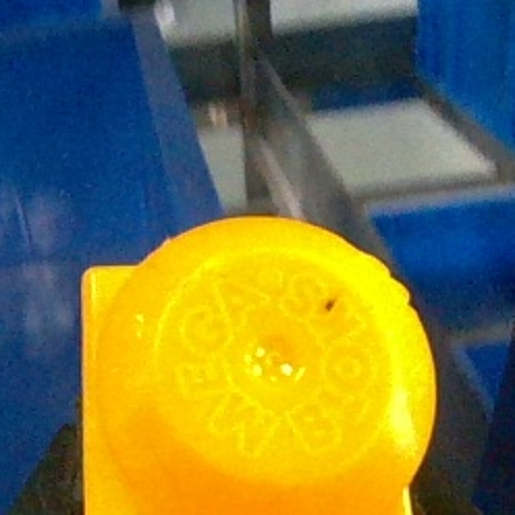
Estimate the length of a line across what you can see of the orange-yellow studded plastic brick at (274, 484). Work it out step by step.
Actual size ≈ 2.8 cm
Opposite edges: (87, 489), (409, 482)
Apparent size = √((409 − 87)² + (489 − 482)²) = 322 px
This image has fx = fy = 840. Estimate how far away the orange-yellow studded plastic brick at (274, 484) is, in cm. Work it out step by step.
Distance = focal length × actual size ÷ apparent size = 840 × 2.8 ÷ 322 = 7.3 cm
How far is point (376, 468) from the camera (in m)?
0.066
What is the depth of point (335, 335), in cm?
6.9
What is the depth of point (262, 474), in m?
0.065
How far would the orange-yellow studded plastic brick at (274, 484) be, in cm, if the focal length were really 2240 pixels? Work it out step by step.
Distance = focal length × actual size ÷ apparent size = 2240 × 2.8 ÷ 322 = 19.5 cm
